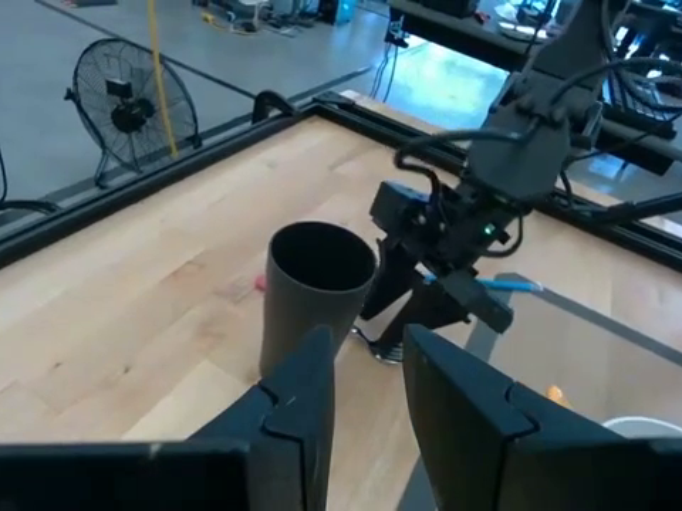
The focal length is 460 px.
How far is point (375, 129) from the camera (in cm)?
80.1
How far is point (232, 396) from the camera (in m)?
0.368
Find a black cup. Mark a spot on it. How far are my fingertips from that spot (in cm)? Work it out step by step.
Where the fingertips would meet: at (364, 340), depth ≈ 11.0 cm
Black cup: at (320, 274), depth ≈ 35.4 cm
Ahead = object depth - fingertip depth = 35.4 - 11.0 = 24.4 cm
Right of the fingertips ≈ -1.1 cm
Down from the fingertips ≈ -0.8 cm
Total distance = √(ahead² + right² + down²) = √(24.4² + (-1.1)² + (-0.8)²) = 24.4 cm
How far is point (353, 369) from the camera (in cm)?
41.2
